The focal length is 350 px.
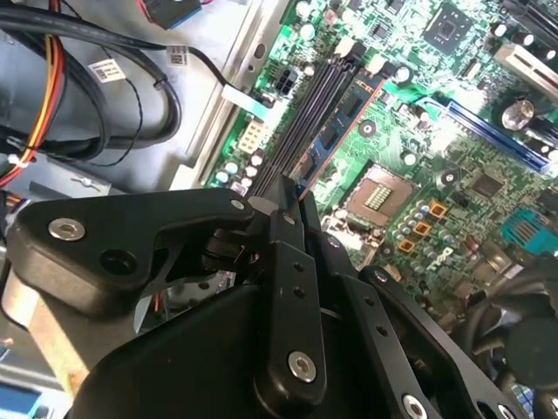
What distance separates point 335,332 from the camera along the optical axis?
0.085 meters

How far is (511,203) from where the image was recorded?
264 millimetres

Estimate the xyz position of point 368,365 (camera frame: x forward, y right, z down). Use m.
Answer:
(0.072, 0.019, 0.033)

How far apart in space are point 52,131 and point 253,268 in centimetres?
21.3

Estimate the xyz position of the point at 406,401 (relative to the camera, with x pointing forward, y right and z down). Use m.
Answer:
(0.064, 0.024, 0.036)

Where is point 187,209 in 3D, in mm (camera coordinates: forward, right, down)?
(95, -25, 0)

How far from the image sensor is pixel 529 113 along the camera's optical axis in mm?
224

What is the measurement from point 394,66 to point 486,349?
0.196 meters

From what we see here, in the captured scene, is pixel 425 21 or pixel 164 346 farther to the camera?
pixel 425 21

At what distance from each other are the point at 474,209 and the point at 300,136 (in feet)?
0.495

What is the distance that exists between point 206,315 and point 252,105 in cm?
15.6

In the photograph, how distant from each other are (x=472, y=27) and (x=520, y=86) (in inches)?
2.08

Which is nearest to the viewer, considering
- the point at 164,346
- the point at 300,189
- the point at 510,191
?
the point at 164,346

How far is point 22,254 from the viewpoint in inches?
2.50

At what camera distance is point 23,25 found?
0.559 feet

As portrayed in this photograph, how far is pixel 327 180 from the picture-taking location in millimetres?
250

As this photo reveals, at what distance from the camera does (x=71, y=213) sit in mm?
73

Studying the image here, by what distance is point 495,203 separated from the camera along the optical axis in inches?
10.38

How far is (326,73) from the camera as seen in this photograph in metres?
0.209

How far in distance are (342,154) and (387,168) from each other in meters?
0.036

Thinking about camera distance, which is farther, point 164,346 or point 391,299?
point 391,299

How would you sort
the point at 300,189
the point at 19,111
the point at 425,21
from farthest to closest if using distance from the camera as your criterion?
the point at 19,111, the point at 425,21, the point at 300,189
